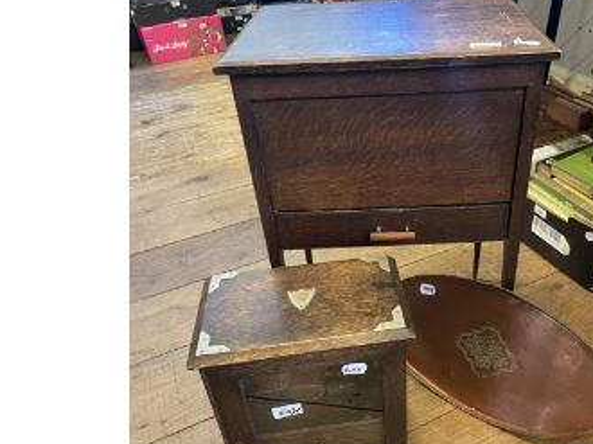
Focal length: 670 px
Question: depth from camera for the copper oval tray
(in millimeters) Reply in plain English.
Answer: Approximately 1117 millimeters.

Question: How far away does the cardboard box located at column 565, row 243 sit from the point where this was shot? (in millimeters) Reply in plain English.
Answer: The camera is 1329 millimeters from the cardboard box located at column 565, row 243.

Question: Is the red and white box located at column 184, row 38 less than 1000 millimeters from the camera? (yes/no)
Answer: No.

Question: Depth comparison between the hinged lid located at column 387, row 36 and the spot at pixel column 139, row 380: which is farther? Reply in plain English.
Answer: The spot at pixel column 139, row 380, it's more distant.

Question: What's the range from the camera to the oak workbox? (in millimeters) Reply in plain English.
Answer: I'd estimate 984 millimeters.

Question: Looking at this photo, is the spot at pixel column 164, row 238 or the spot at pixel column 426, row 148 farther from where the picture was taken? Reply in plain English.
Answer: I'd go with the spot at pixel column 164, row 238.

